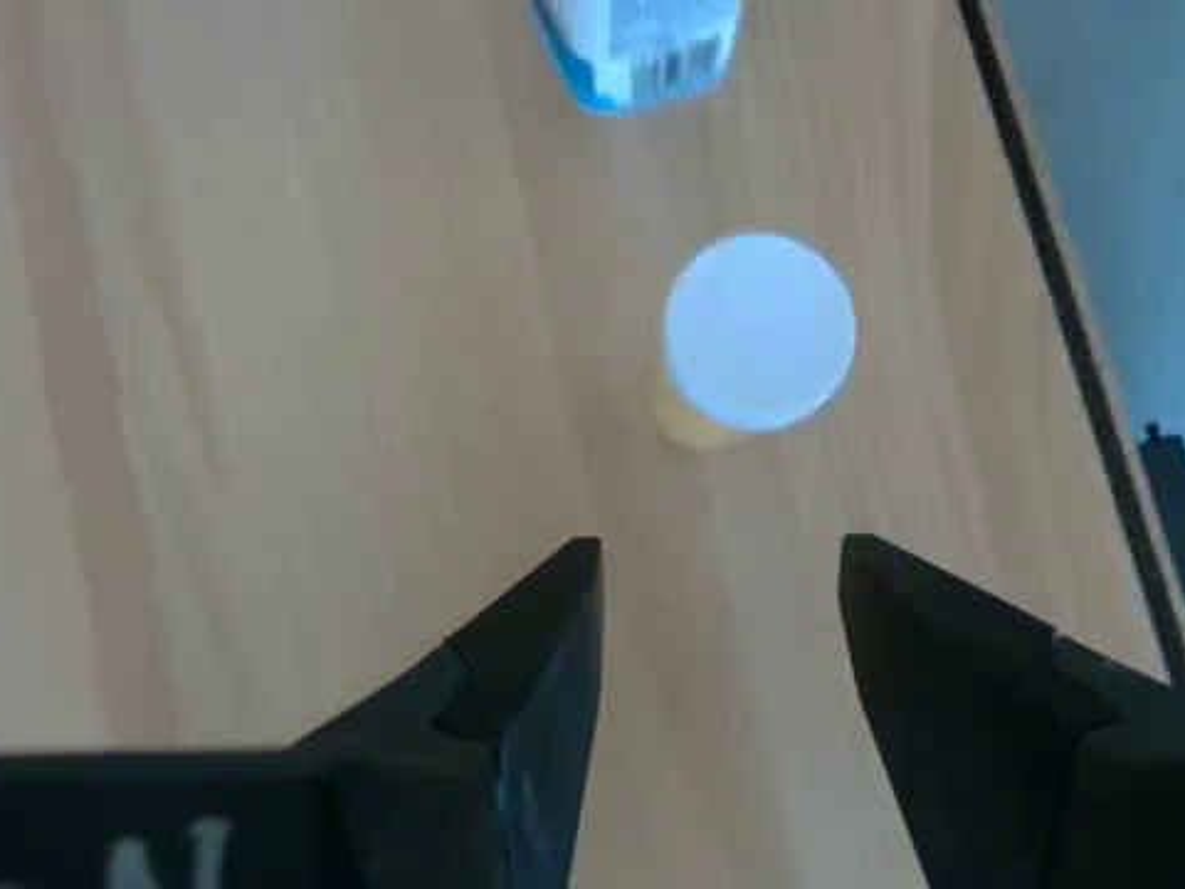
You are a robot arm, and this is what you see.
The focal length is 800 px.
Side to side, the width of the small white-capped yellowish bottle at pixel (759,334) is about 1 inch.
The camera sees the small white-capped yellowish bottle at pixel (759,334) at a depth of 4 inches.
